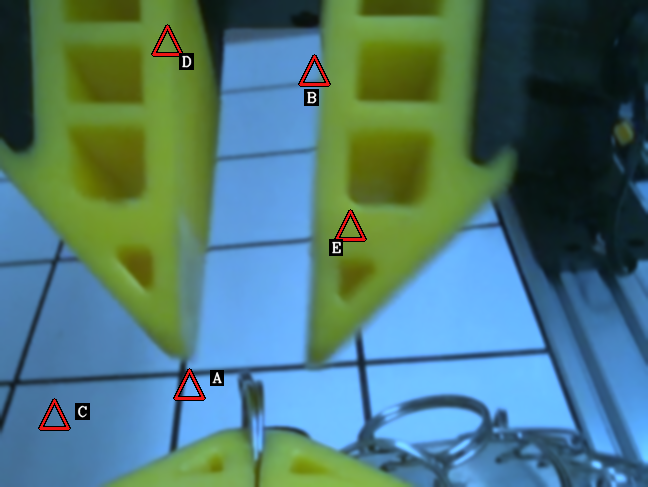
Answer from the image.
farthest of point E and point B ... point B
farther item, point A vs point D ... point A
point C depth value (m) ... 0.351
